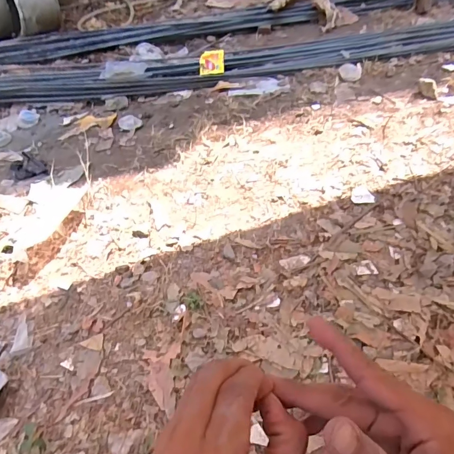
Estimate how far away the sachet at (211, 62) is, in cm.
159.0
